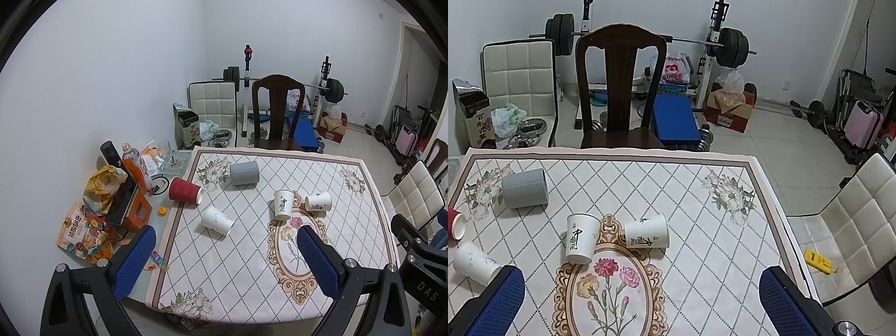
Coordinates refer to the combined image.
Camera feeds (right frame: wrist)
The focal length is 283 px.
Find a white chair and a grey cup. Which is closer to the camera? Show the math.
White chair: pixel (868, 224), depth: about 87.0 cm
Grey cup: pixel (524, 188), depth: about 59.7 cm
Comparison: 59.7 < 87.0
Closer to the camera: grey cup
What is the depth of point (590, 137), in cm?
142.3
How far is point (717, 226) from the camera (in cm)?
67.0
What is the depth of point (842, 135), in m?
2.45
